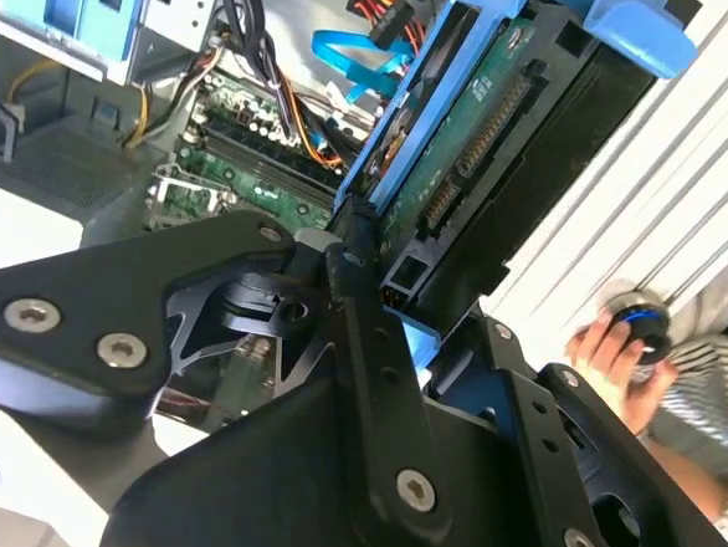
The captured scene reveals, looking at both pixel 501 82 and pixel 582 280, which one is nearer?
pixel 501 82

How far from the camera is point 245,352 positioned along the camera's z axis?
1.734 ft

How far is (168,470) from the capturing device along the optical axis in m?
0.06

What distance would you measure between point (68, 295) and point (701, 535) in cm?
11.4

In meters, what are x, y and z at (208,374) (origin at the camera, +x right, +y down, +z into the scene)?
(-0.140, 0.091, 0.441)

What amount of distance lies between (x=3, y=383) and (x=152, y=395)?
1.8cm

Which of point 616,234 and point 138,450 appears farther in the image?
point 616,234

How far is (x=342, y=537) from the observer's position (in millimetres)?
63

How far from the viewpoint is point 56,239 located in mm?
340

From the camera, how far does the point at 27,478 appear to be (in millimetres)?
66

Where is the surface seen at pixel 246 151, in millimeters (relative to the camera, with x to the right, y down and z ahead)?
(-104, -109, 439)

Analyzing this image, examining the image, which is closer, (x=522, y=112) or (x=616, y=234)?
(x=522, y=112)

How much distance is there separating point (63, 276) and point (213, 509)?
0.04m

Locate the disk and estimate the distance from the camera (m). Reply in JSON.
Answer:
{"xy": [471, 141], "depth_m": 0.112}

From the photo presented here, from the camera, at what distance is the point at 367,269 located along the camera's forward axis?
12.2cm

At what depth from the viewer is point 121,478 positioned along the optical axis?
64mm

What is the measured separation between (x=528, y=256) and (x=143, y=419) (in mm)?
480

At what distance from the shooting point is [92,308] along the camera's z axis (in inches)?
2.89
